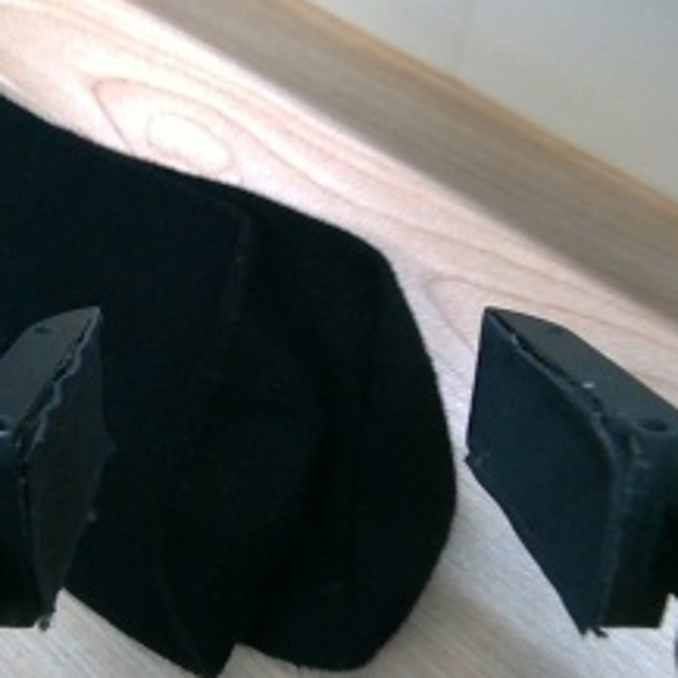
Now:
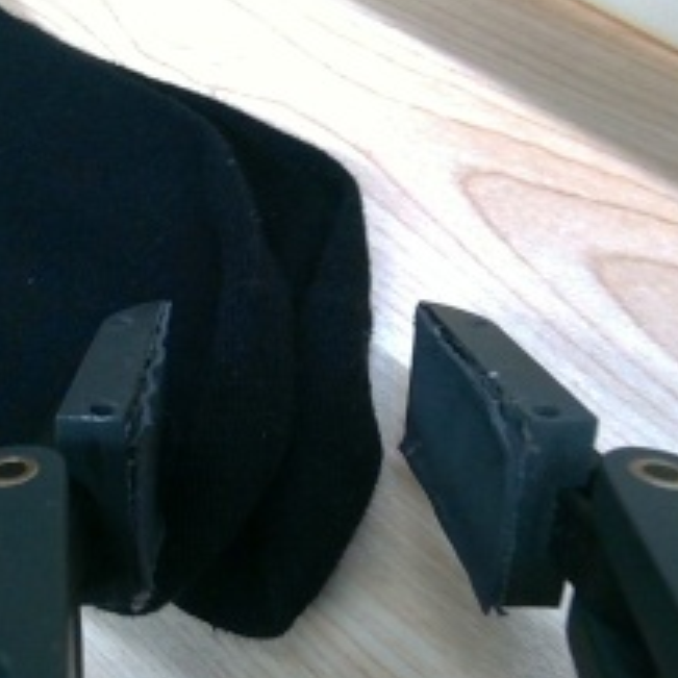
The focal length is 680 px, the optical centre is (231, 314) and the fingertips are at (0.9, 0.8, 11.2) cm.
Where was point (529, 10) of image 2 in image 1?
[484, 129]
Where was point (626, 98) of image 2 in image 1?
[570, 211]
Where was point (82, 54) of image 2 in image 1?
[118, 155]
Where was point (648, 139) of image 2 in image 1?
[590, 248]
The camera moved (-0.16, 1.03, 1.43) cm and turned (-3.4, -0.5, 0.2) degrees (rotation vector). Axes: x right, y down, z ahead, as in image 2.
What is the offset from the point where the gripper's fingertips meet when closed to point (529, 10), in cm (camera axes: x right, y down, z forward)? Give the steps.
Match in image 1: (484, 129)
Lens distortion: small
With the camera's turn undone = (484, 129) rotated by (3.4, 0.5, -0.2) degrees = (495, 83)
Shift in y = 83 - 10 = 73 px
Pixels from centre = 83 - 314 = -231 px
Depth = (focal length * move down - pixels from centre * move ahead) / shift = (680 * 1.03 - (-231) * 1.43) / 73 = (700.4 - (-330.33)) / 73 = 1030.73 / 73 = 14.1 cm
Right of the camera = (x - centre x) * depth / focal length = (529 - 231) * 14.1 / 680 = 6.2 cm
Down from the camera = (y - centre y) * depth / focal length = (10 - 314) * 14.1 / 680 = -6.3 cm
From the fingertips = (right, down, depth) - fingertips = (6.2, -6.3, 14.1) - (0.9, 0.8, 11.2) = (5.3, -7.1, 2.9) cm
Between the fingers? no
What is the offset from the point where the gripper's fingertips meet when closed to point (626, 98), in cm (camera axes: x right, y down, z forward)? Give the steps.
Match in image 1: (570, 211)
Lens distortion: small
With the camera's turn undone = (570, 211) rotated by (3.4, 0.5, -0.2) degrees = (581, 168)
Shift in y = 168 - 98 = 70 px
Pixels from centre = 168 - 314 = -146 px
Depth = (focal length * move down - pixels from centre * move ahead) / shift = (680 * 1.03 - (-146) * 1.43) / 70 = (700.4 - (-208.78)) / 70 = 909.18 / 70 = 13.0 cm
Right of the camera = (x - centre x) * depth / focal length = (626 - 231) * 13.0 / 680 = 7.6 cm
Down from the camera = (y - centre y) * depth / focal length = (98 - 314) * 13.0 / 680 = -4.1 cm
From the fingertips = (right, down, depth) - fingertips = (7.6, -4.1, 13.0) - (0.9, 0.8, 11.2) = (6.7, -4.9, 1.8) cm
Between the fingers? no
